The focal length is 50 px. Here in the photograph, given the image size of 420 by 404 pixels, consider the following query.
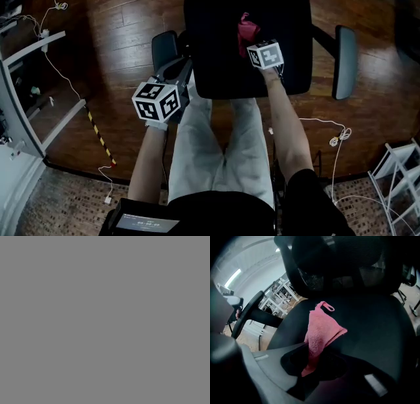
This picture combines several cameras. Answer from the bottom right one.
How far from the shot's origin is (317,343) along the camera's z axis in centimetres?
8.7

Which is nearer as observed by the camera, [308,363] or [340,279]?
[308,363]

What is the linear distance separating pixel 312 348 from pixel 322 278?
226 mm

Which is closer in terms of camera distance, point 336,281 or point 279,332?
point 336,281

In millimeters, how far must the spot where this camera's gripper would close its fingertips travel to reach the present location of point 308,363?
47

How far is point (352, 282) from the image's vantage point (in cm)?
12.5

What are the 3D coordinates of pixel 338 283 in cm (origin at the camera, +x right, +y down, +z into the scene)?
(8.9, -13.4, 15.1)

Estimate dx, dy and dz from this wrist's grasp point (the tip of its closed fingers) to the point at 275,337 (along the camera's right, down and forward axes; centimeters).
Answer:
(-16.9, 2.8, 7.0)

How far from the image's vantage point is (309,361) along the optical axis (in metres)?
0.081

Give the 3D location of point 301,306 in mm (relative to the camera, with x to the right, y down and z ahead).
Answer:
(-73, -70, 248)

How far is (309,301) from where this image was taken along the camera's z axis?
0.784ft

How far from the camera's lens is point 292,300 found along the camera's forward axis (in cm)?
196.6

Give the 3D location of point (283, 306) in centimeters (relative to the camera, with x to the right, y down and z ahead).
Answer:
(-156.5, -65.0, 216.5)

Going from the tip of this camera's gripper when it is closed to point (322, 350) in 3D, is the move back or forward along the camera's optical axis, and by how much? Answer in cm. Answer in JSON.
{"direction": "back", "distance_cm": 2.2}

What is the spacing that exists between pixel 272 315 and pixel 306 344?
9.13 inches

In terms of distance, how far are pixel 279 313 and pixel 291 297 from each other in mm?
1057

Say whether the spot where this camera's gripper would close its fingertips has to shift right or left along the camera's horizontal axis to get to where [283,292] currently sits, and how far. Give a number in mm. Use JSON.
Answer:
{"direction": "left", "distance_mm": 1500}

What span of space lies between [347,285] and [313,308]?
0.157 metres

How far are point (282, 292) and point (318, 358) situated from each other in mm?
2732

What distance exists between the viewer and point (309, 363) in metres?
0.081

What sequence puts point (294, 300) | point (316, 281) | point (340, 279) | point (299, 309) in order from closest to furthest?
point (340, 279)
point (316, 281)
point (299, 309)
point (294, 300)

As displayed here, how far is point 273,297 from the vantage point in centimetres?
243.1

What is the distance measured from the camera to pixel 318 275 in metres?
0.151

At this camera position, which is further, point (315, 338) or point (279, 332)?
point (279, 332)

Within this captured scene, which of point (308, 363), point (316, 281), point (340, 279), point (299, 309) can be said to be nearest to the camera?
point (308, 363)

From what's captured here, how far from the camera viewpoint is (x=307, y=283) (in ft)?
0.638

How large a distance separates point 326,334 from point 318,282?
0.651ft
